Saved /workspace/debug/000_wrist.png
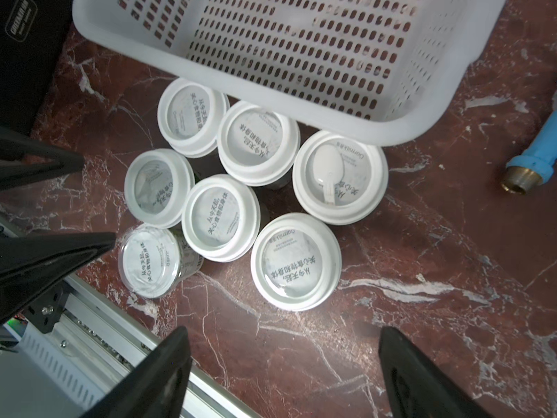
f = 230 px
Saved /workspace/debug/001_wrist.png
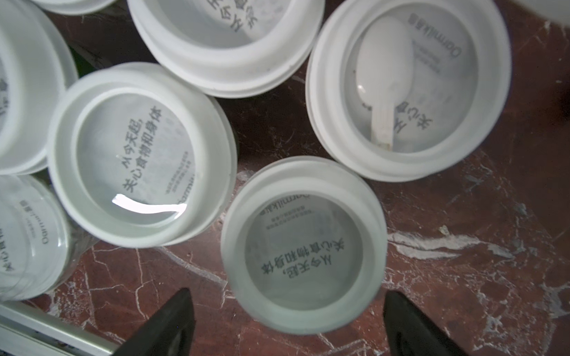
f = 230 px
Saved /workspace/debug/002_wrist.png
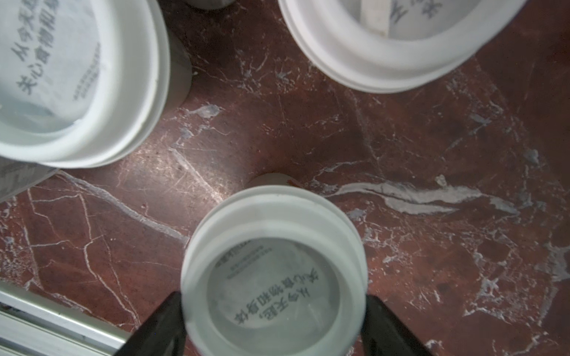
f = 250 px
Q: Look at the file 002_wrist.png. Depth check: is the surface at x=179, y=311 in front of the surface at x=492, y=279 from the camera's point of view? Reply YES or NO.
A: YES
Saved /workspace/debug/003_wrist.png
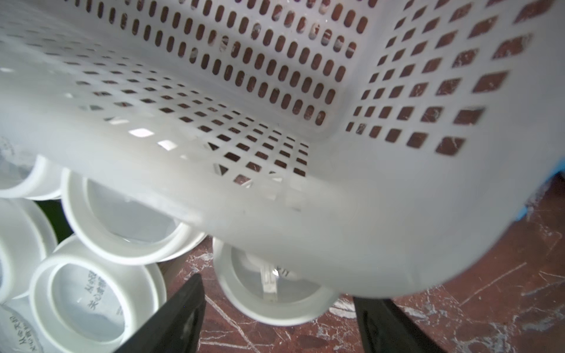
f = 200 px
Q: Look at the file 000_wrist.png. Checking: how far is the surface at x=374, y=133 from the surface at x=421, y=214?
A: 12.4cm
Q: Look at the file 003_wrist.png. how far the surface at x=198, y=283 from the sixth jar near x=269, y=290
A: 3.6cm
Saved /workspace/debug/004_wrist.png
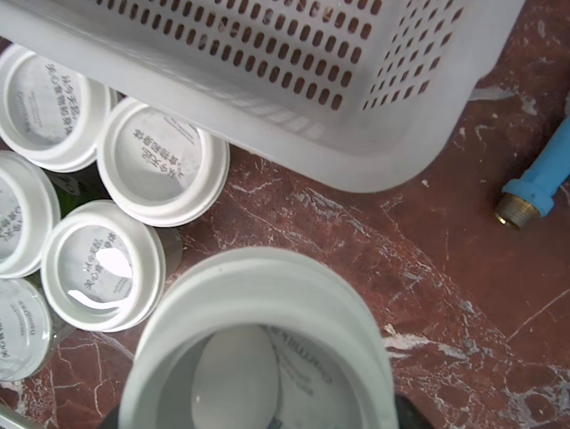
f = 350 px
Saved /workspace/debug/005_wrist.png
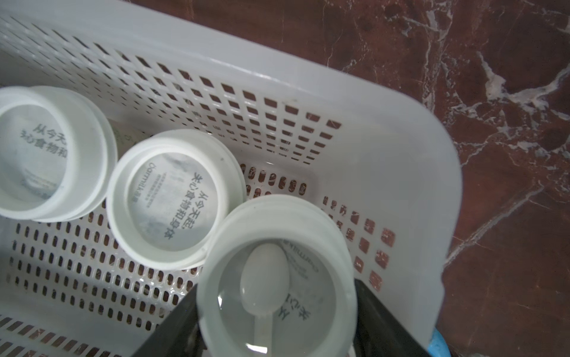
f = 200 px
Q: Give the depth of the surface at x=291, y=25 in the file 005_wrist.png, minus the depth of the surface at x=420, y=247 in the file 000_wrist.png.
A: -4.3cm
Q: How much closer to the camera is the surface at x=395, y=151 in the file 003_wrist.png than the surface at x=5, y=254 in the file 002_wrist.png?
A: 7.9cm
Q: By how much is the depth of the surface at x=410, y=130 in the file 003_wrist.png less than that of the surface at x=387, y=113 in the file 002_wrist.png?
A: 6.5cm
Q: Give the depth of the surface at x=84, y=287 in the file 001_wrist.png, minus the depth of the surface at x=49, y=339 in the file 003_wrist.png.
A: 8.0cm
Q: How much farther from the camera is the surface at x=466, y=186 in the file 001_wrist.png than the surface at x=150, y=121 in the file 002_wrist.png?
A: 8.7cm
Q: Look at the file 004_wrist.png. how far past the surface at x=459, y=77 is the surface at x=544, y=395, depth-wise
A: 11.1cm
